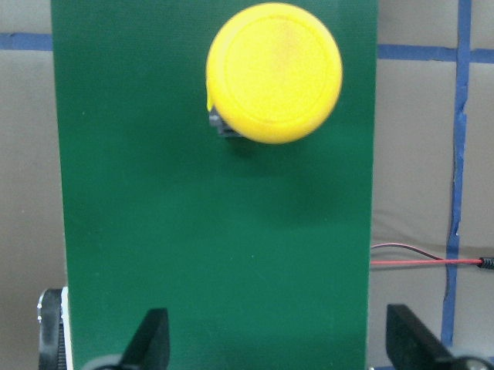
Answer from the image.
To aim the arm at the yellow cap, jog it 3 mm left and 100 mm up.
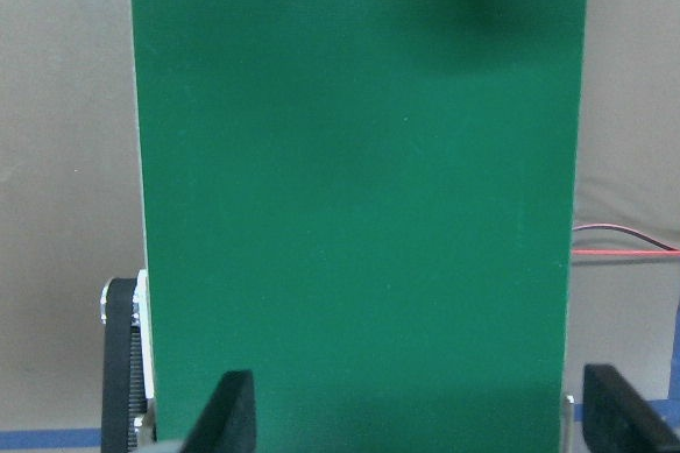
To aim the arm at the green conveyor belt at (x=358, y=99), jog it 18 mm left and 83 mm up.
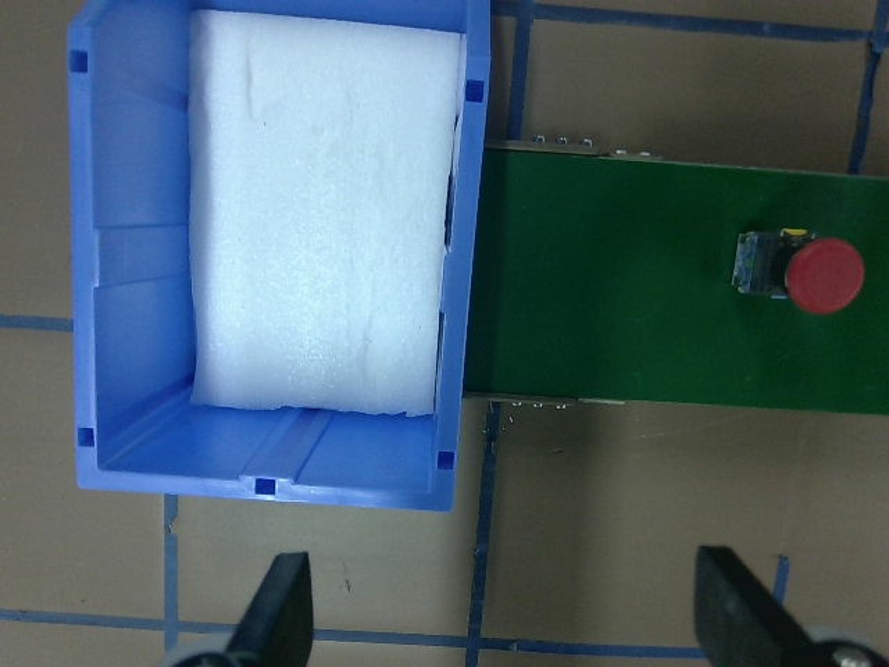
To aim the arm at the red button, jog it 179 mm right and 69 mm up.
